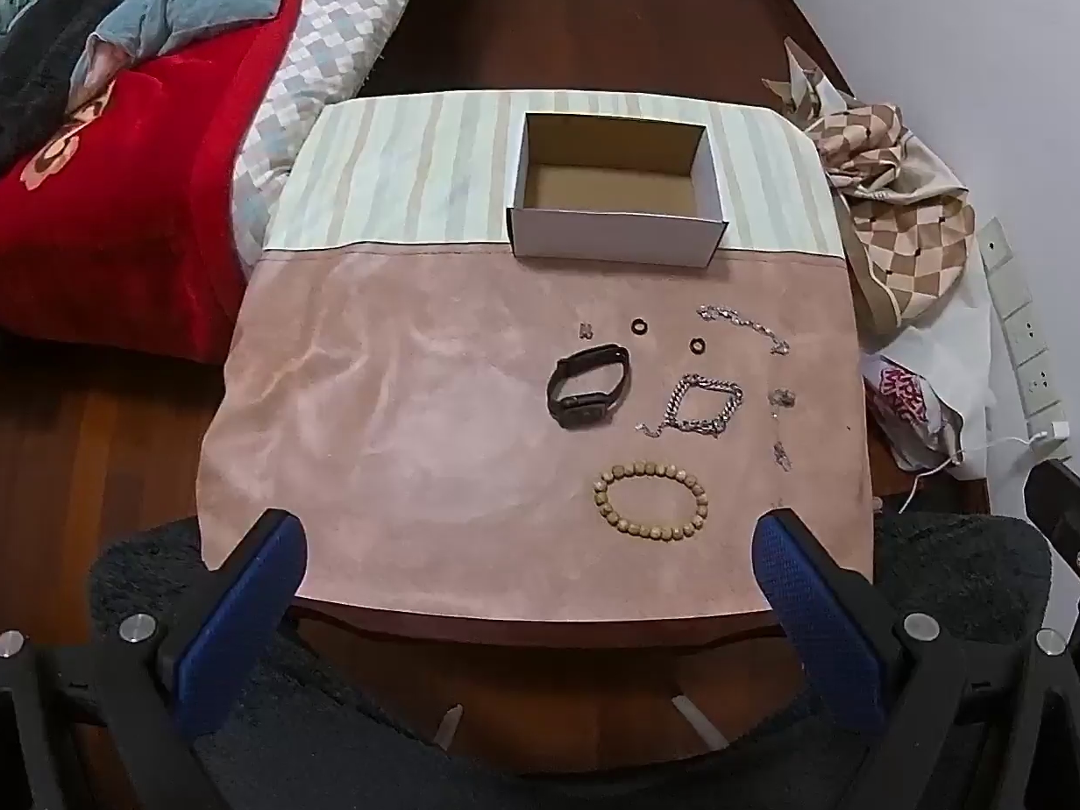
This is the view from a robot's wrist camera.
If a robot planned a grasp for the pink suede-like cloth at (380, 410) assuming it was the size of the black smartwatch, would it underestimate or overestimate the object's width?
underestimate
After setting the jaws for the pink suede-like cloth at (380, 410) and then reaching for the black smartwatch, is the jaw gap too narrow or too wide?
too wide
